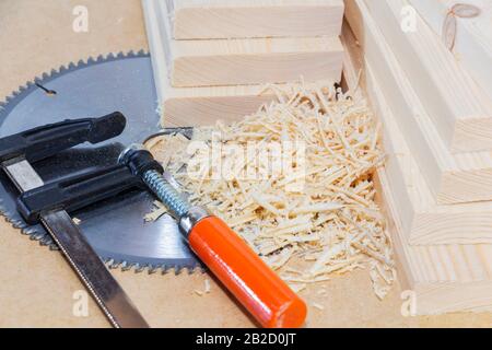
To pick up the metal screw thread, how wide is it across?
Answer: ~0.014 meters
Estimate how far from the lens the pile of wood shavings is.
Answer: ~0.924 meters
